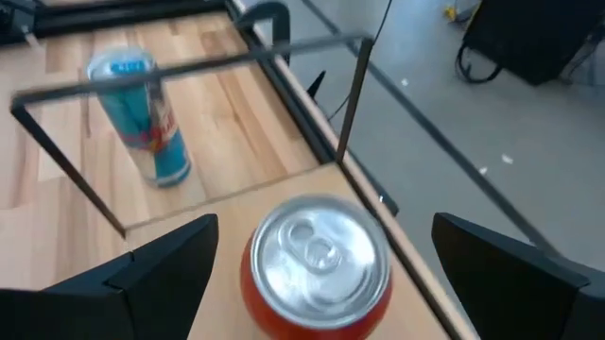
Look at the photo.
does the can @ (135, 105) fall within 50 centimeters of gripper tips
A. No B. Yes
B. Yes
